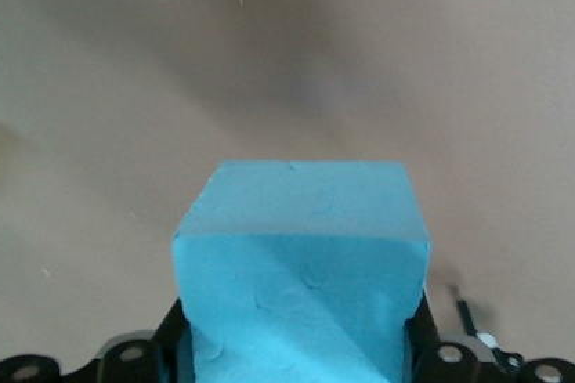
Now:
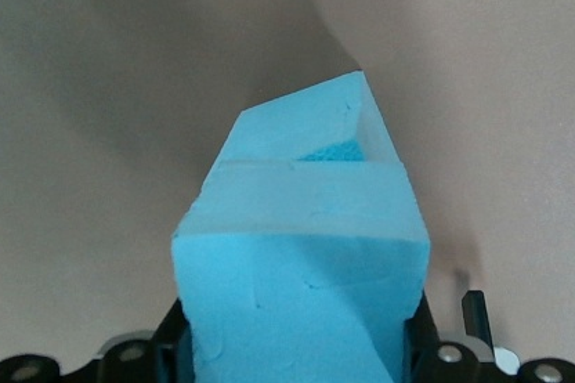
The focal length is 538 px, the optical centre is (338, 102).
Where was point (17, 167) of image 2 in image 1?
hidden
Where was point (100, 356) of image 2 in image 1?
on the gripper
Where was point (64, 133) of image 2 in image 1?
hidden
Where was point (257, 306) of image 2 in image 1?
moved
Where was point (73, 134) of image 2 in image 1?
hidden
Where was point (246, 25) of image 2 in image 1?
hidden
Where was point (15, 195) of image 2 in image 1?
hidden
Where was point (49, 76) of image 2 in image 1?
hidden
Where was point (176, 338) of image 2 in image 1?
on the gripper
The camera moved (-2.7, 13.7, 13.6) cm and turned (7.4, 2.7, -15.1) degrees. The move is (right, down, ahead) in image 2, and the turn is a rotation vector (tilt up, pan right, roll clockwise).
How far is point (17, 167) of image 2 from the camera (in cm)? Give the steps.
In image 1: hidden, so can't triangulate
Depth: about 26.5 cm
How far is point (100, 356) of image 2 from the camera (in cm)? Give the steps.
In image 1: it moves with the camera, so can't triangulate
Depth: about 11.6 cm
